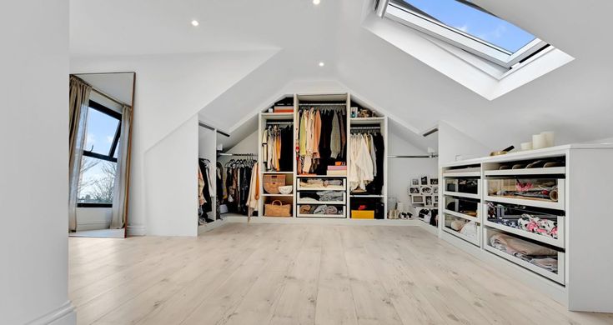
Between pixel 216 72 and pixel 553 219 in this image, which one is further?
pixel 216 72

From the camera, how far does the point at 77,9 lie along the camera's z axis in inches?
103

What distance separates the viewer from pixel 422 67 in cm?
283

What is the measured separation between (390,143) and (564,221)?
3435mm

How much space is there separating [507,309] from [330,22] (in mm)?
2785

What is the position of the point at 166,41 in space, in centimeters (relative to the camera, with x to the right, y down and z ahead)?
(-157, -136, 323)

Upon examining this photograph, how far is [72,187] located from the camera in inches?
130

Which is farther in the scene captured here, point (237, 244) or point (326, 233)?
point (326, 233)

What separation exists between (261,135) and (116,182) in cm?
212

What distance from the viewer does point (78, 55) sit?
3518 millimetres

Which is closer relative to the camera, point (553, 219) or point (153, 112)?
point (553, 219)

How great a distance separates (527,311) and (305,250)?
175 centimetres

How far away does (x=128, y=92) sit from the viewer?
3584mm

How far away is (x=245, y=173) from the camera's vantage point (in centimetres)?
481

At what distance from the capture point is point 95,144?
3.42 metres

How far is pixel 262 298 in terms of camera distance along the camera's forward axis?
1.68 m

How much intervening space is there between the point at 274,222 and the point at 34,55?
12.7ft

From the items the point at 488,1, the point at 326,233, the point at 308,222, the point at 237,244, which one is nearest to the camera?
the point at 488,1

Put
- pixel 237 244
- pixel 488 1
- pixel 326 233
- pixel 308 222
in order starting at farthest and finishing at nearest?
pixel 308 222 > pixel 326 233 > pixel 237 244 > pixel 488 1

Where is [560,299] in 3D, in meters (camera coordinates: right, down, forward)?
(1.46, 0.79, 1.65)

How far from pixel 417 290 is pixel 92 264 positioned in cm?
251

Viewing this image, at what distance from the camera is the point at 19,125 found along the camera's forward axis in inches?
35.1

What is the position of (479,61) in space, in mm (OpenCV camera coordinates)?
(1494, -873, 2484)
